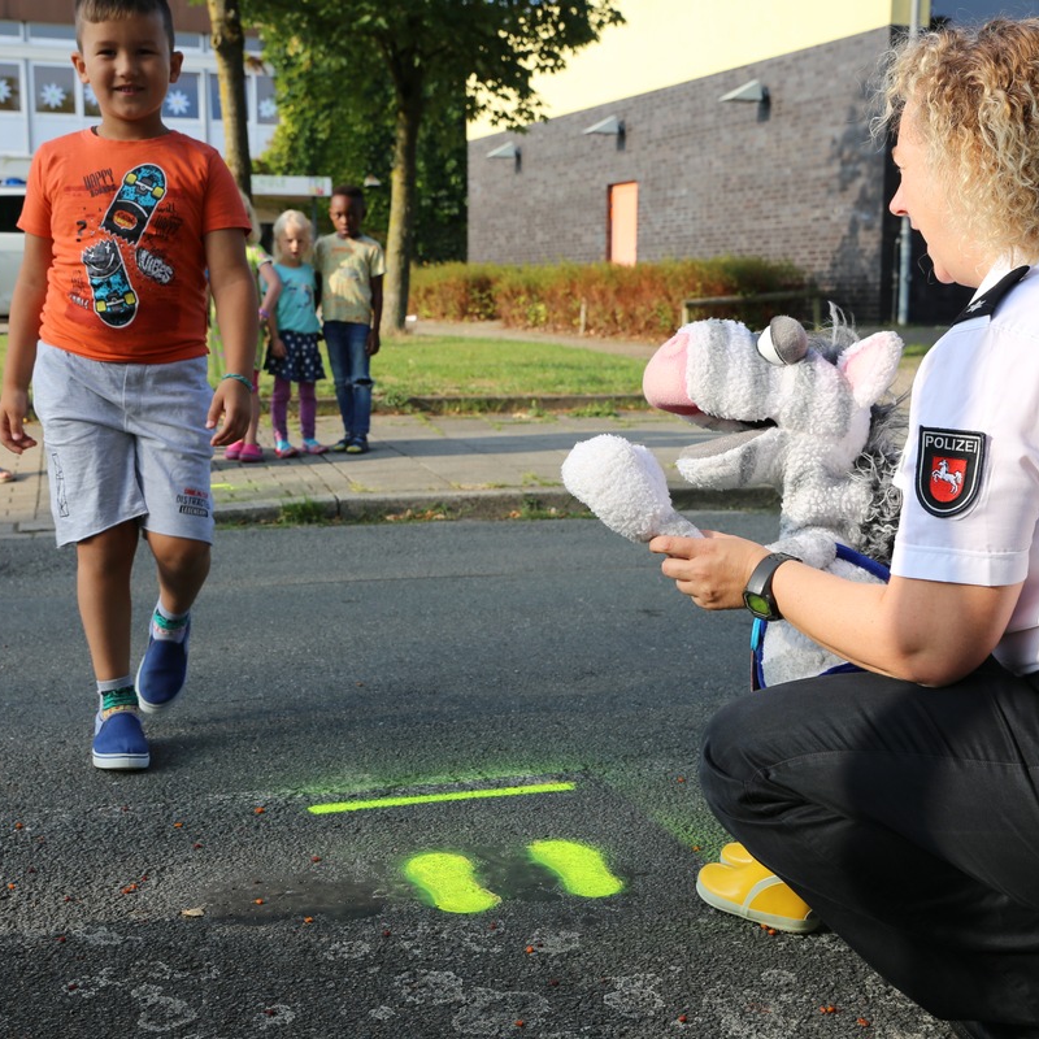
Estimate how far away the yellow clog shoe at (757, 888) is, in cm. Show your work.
Edge pixels: (722, 848), (816, 929)
Real span across the view: about 24.9 cm
Apparent span = sqrt((816 - 722)^2 + (929 - 848)^2) = 124 px
Focal length: about 1430 px
Depth = focal length * real span / apparent span = 1430 * 24.9 / 124 = 287.2 cm
